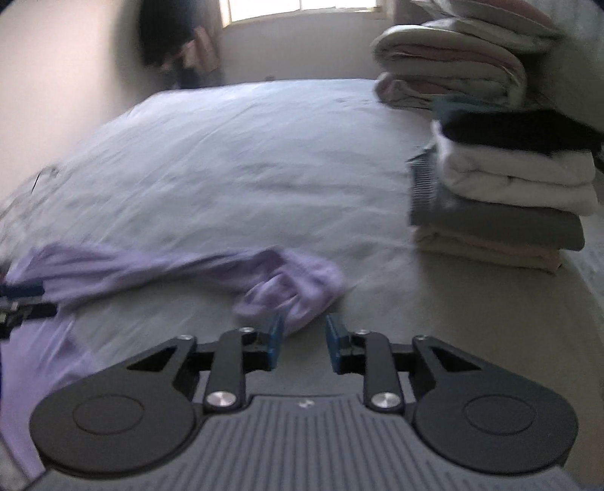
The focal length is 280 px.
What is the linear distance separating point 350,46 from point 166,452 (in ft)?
8.058

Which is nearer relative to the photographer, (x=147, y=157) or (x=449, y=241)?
(x=449, y=241)

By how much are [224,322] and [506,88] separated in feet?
3.009

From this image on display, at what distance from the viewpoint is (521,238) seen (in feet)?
0.691

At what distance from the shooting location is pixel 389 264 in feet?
0.903

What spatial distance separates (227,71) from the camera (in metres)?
2.131

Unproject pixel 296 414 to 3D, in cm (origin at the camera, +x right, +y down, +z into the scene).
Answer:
(-0.2, 3.5, 5.3)

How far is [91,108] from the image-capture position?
4.789 feet

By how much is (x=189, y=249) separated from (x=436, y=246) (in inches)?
10.99

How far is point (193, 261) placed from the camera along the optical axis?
0.274m

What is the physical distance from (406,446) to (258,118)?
2.599 feet

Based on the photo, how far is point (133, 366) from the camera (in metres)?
0.062

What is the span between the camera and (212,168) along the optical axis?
484 millimetres

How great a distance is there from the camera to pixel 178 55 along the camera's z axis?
5.926 ft

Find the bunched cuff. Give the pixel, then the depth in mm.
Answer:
[298,291], 231 mm

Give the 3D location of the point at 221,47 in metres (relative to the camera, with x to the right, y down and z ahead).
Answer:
(-0.747, -1.838, 1.979)

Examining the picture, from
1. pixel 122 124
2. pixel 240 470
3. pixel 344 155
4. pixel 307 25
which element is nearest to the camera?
pixel 240 470
